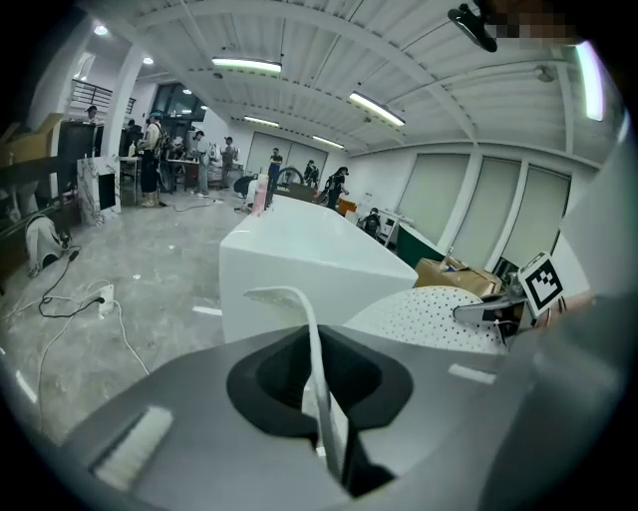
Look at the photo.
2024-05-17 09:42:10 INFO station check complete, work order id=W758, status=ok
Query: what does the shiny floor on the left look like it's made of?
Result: polished stone or tile
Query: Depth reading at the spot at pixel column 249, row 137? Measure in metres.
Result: 4.63
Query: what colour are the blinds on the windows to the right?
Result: pale grey-green
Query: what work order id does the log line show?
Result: W758
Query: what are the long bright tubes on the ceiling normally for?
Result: they light up the room.
